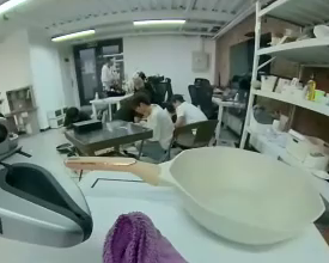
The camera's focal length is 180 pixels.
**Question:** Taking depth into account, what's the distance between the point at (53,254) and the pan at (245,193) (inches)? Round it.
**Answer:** 18 in

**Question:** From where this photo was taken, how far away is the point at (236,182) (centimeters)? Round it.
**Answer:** 45 cm

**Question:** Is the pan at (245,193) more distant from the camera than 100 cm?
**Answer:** No

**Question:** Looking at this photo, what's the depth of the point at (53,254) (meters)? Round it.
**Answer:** 0.22 m

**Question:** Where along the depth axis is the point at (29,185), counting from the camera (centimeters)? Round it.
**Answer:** 13 cm

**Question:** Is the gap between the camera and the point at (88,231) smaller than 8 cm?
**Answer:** No

